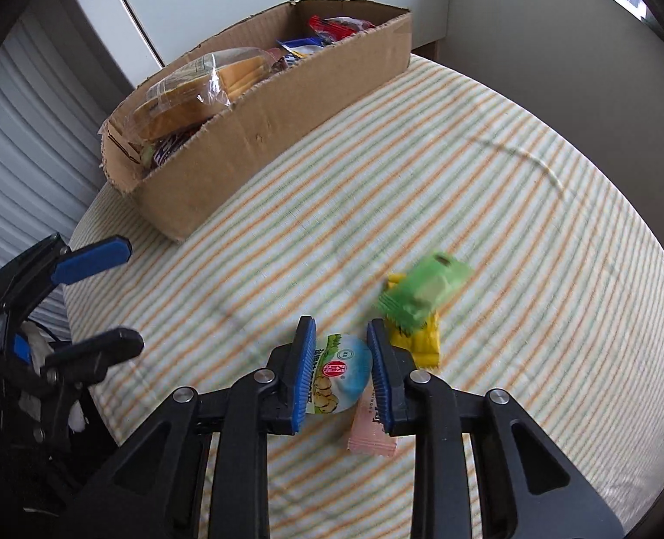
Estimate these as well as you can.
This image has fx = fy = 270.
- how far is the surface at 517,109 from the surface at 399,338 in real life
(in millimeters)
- 218 mm.
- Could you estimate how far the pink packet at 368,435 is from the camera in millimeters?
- 99 mm.
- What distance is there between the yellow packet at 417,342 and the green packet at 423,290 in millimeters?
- 24 mm.
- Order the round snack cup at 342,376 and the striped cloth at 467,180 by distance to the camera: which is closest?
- The round snack cup.
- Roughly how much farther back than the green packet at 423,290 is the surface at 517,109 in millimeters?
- 46 mm.
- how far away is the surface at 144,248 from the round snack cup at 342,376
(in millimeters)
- 169 mm.
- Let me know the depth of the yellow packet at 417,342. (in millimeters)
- 114 mm.
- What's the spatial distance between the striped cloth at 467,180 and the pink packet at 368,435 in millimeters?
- 151 mm.
